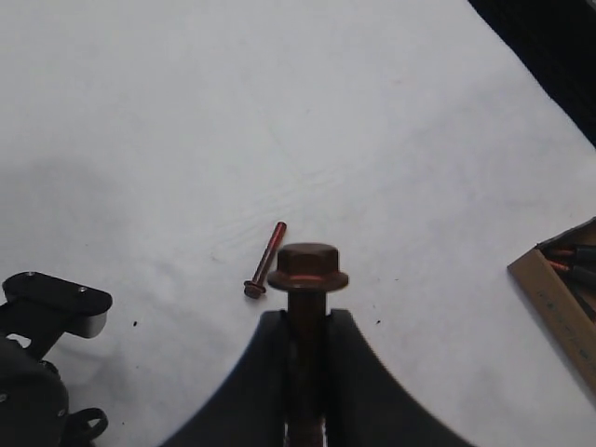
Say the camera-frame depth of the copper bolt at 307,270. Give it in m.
The camera sees the copper bolt at 307,270 at a depth of 0.099 meters.
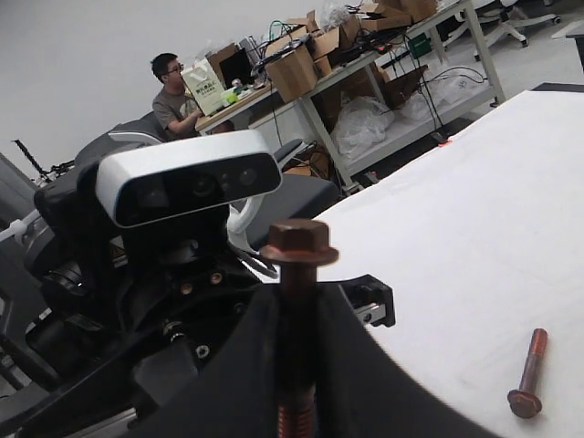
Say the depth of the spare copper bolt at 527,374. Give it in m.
The camera sees the spare copper bolt at 527,374 at a depth of 0.305 meters.
